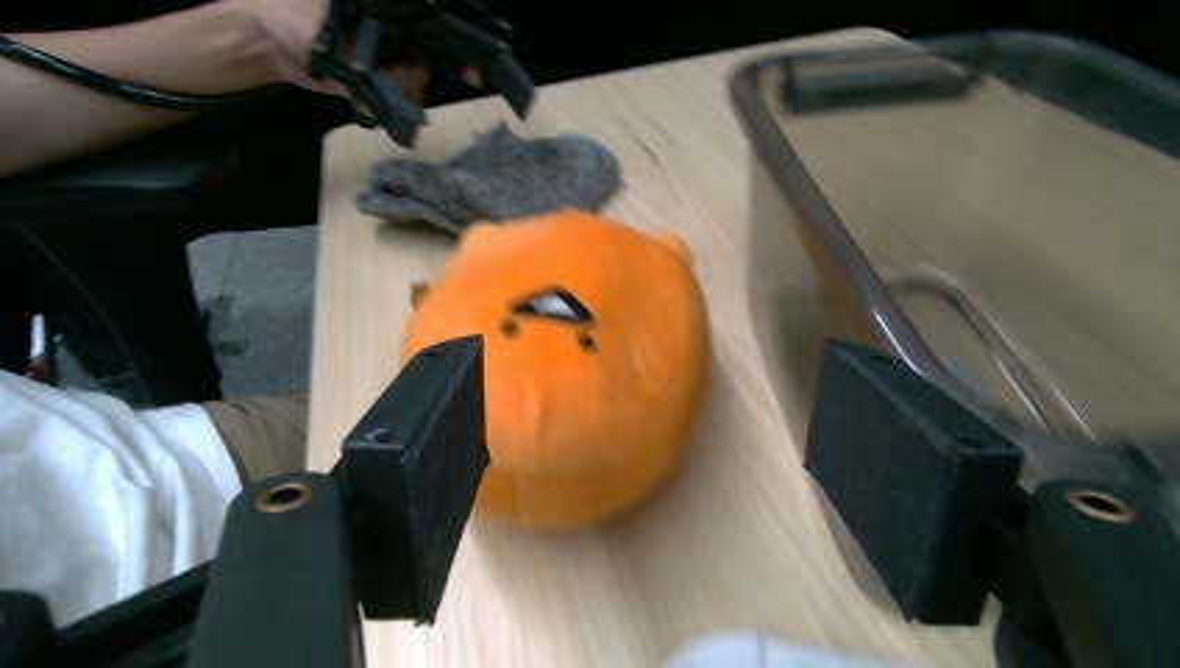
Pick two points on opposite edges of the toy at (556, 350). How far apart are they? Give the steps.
Physical span: about 12.7 cm
Opposite edges: (556, 210), (556, 527)
Span in the image = 527 - 210 = 317 px
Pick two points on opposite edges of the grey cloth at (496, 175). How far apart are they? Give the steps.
Physical span: about 18.2 cm
Opposite edges: (356, 198), (614, 156)
Span in the image = sqrt((614 - 356)^2 + (198 - 156)^2) = 261 px
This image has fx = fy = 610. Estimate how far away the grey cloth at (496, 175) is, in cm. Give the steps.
Distance = focal length * physical span / span in the image = 610 * 18.2 / 261 = 42.5 cm
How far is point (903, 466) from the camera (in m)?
0.08
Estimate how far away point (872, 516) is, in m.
0.08
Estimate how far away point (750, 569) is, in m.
0.24
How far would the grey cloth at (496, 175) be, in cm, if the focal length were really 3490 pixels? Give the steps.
Distance = focal length * physical span / span in the image = 3490 * 18.2 / 261 = 243.4 cm
